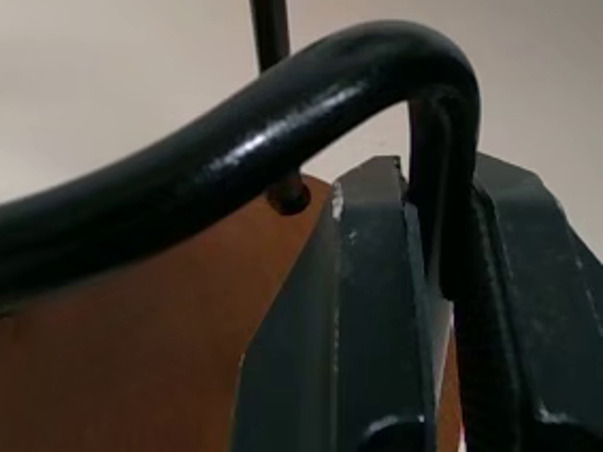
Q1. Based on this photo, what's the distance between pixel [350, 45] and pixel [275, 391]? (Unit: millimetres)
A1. approx. 27 millimetres

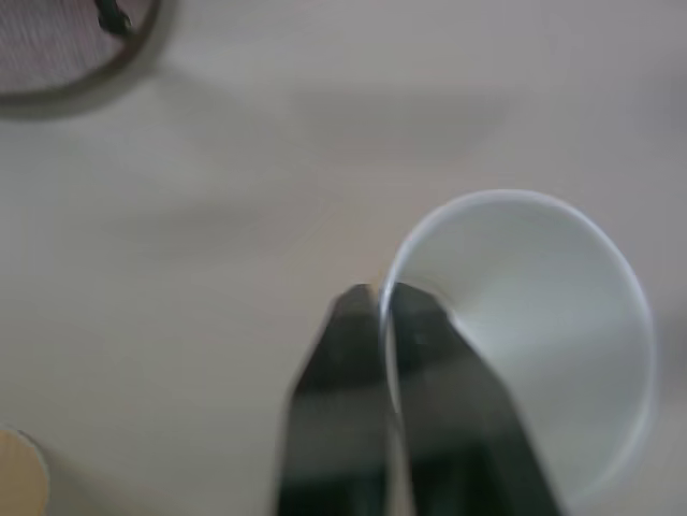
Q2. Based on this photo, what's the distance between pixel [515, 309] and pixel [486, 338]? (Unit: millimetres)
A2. approx. 14 millimetres

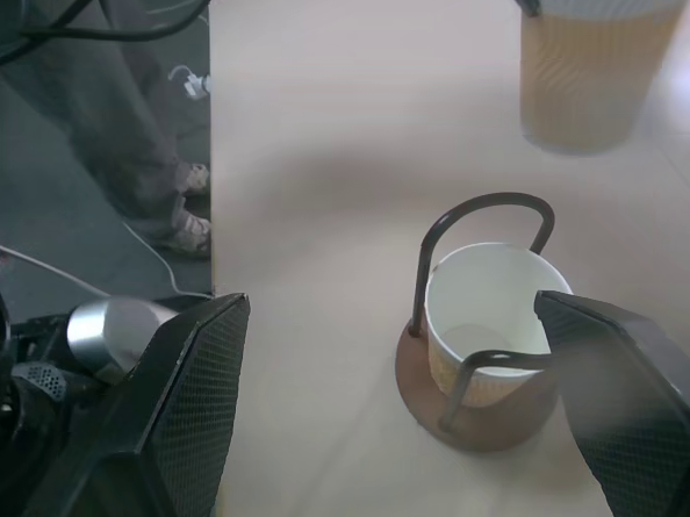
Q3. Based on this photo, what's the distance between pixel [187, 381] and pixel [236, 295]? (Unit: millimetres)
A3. approx. 32 millimetres

